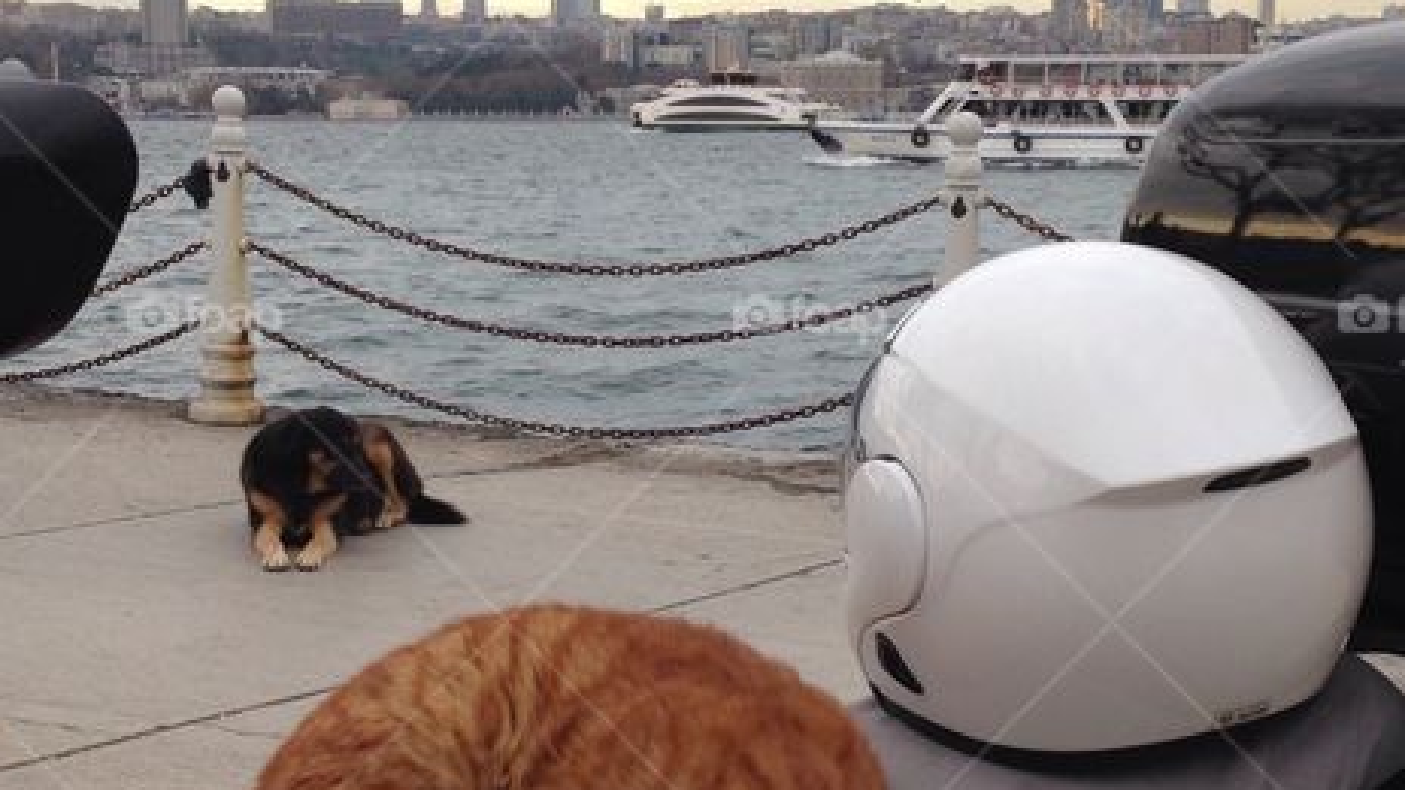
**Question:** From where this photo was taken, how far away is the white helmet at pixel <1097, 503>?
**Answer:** 147 centimetres

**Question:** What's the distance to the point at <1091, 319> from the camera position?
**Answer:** 152 centimetres

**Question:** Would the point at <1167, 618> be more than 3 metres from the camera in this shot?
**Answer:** No

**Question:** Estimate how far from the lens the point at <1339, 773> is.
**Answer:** 157 centimetres

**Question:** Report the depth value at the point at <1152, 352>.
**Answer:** 151 centimetres

